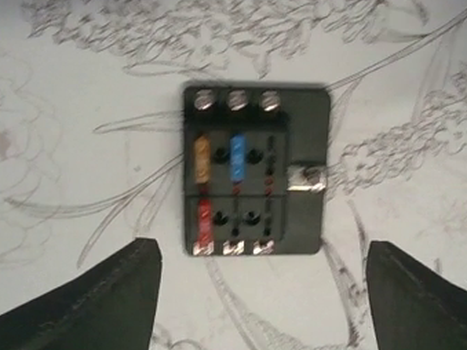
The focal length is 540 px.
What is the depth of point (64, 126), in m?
0.252
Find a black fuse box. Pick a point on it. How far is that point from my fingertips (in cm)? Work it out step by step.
Where the fingertips would meet: at (243, 250), depth ~ 15.0 cm
Black fuse box: at (255, 138), depth ~ 24.2 cm
Forward = object depth - fingertip depth = 24.2 - 15.0 = 9.2 cm
Right of the fingertips ~ 0.1 cm
Down from the fingertips ~ -3.9 cm
Straight-line distance = sqrt(forward**2 + right**2 + down**2) = sqrt(9.2**2 + 0.1**2 + (-3.9)**2) = 10.0 cm
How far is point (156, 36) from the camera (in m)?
0.243
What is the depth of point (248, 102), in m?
0.251
